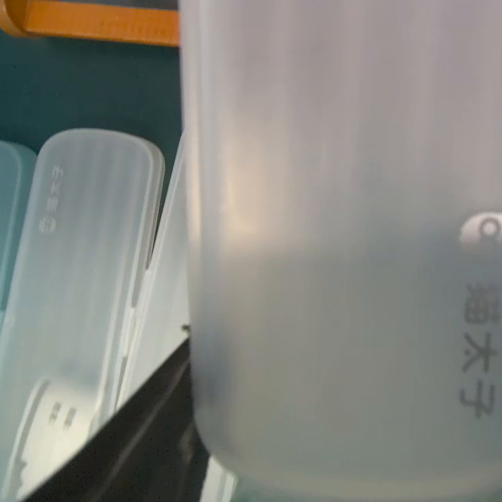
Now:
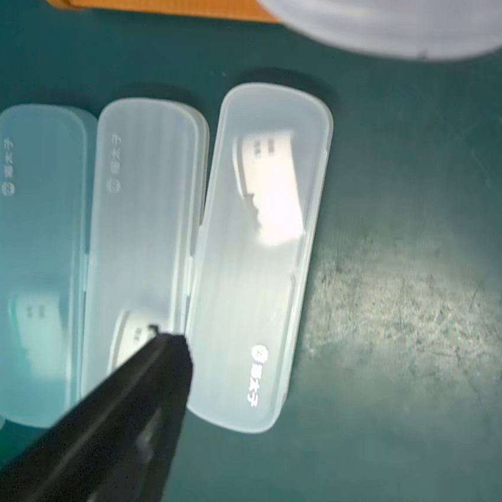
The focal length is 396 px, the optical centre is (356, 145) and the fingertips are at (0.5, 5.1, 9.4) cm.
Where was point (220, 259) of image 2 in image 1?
[167, 308]
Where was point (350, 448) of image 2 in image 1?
out of view
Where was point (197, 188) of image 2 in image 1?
[147, 227]
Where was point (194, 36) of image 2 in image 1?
[156, 68]
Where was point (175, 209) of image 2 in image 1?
[117, 252]
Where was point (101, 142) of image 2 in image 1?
[39, 176]
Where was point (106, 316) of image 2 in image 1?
[16, 390]
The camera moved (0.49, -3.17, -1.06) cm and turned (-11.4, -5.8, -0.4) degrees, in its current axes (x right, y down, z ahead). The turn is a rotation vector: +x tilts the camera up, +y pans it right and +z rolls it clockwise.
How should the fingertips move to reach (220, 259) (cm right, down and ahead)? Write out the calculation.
In image 1: (167, 308)
Lens distortion: small
Corrected for the turn = (167, 308) rotated by (11.4, 5.8, 0.4) degrees = (222, 216)
Disparity in y = 216 − 259 = -43 px
Pixels from centre = 216 − 145 = 71 px
Depth = (focal length × move down − pixels from centre × move ahead) ÷ disparity = (396 × (-3.17) − 71 × (-1.06)) ÷ (-43) = (-1255.32 − (-75.26)) ÷ (-43) = -1180.06 ÷ (-43) = 27.4 cm
Right of the camera ≈ -9.4 cm
Down from the camera ≈ 7.4 cm
Offset = (right, down, depth) − fingertips = (-9.4, 7.4, 27.4) − (0.5, 5.1, 9.4) = (-9.9, 2.3, 18.0) cm
Is that point where the fingertips would close? no
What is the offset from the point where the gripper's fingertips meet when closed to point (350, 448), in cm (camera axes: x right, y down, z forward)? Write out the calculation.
In image 1: out of view, so can't triangulate
Depth ≈ 27.1 cm
Right of the camera ≈ -0.4 cm
Down from the camera ≈ 19.4 cm
Offset = (right, down, depth) − fingertips = (-0.4, 19.4, 27.1) − (0.5, 5.1, 9.4) = (-0.9, 14.3, 17.7) cm
Is that point where the fingertips would close? no
